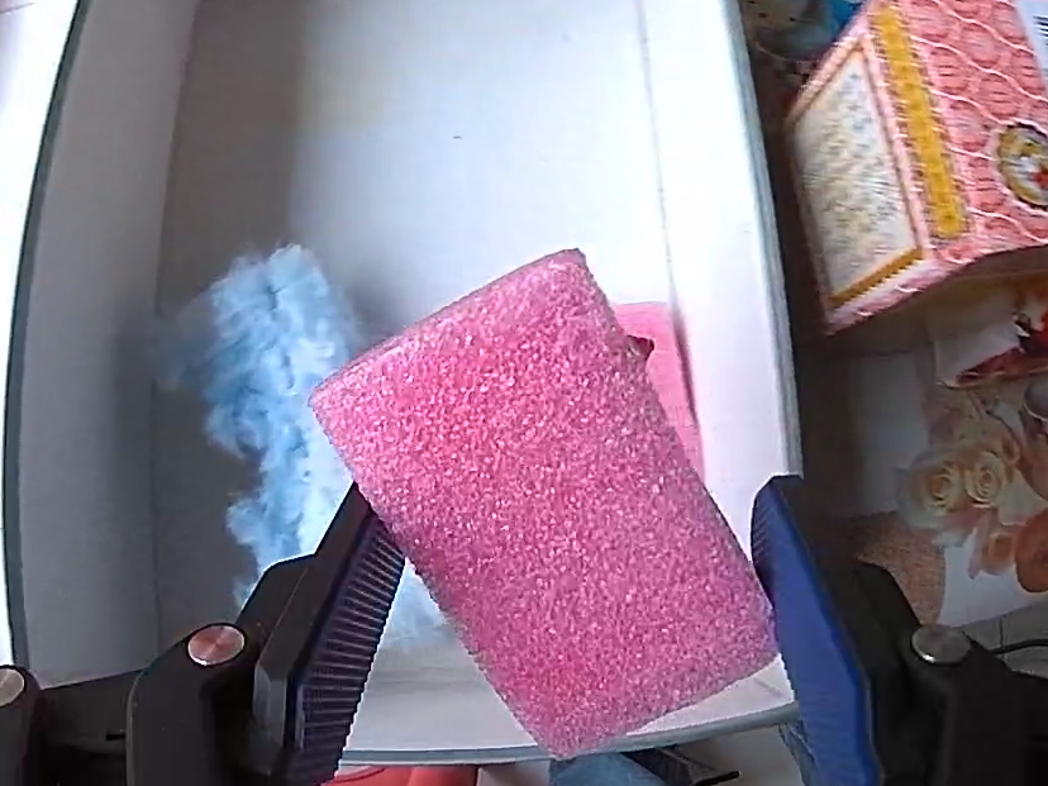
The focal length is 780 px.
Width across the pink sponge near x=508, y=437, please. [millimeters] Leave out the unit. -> 40
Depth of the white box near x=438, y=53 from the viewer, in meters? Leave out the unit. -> 0.304
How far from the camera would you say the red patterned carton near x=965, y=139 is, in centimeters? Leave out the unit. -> 15.6
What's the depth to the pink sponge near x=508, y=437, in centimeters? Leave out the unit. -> 10.2
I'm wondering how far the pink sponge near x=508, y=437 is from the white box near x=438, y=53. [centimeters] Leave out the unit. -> 23.9
